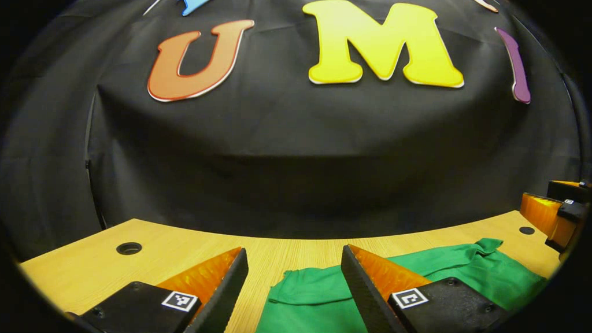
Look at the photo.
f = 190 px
Depth of the spot at column 217, row 289 from the viewer?
A: 4.6 centimeters B: 7.0 centimeters
Answer: B
Quick one: depth of the spot at column 155, row 280?
A: 17.2 centimeters B: 1.7 centimeters C: 3.6 centimeters D: 7.9 centimeters
Answer: A
Depth reading at the spot at column 204, row 310?
A: 5.1 centimeters B: 7.5 centimeters
Answer: A
I'd like the distance from the camera to the spot at column 369, row 290.
A: 2.6 centimeters B: 6.9 centimeters C: 4.2 centimeters D: 11.4 centimeters
Answer: B
Does the spot at column 216, row 289 appear deeper in the image than the spot at column 330, row 269?
A: Yes B: No
Answer: B
